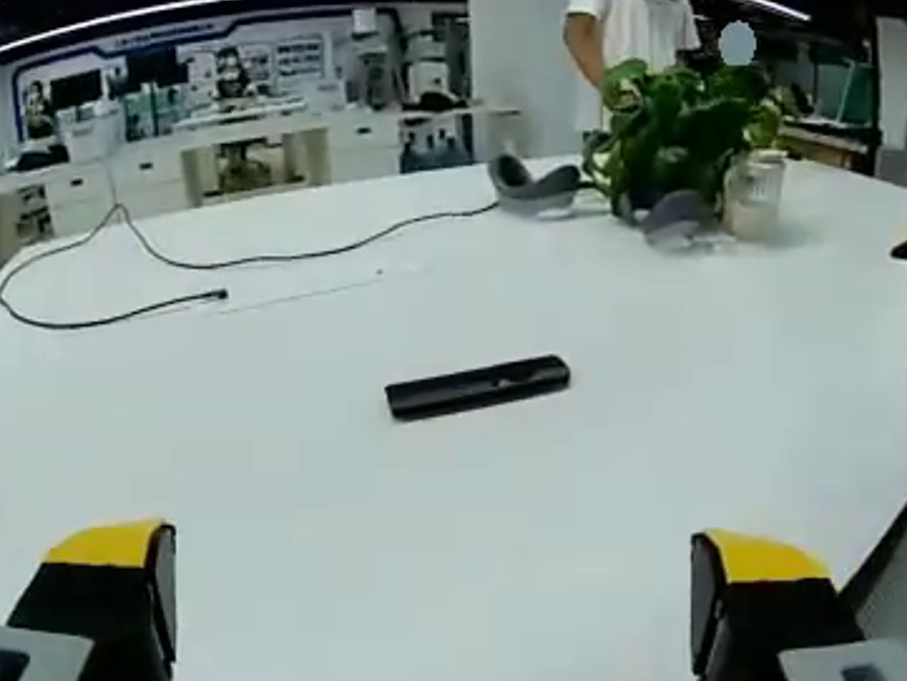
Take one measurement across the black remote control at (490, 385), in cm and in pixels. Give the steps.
Actual span ≈ 15.2 cm
Edges: (388, 405), (568, 371)
Span in the image = √((568 - 388)² + (405 - 371)²) = 183 px
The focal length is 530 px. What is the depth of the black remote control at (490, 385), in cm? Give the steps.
Depth = focal length × actual span / span in the image = 530 × 15.2 / 183 = 44.0 cm
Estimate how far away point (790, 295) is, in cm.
55.5
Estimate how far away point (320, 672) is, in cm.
20.2
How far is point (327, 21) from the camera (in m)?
4.52
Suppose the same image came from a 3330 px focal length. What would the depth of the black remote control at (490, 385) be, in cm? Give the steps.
Depth = focal length × actual span / span in the image = 3330 × 15.2 / 183 = 276.6 cm
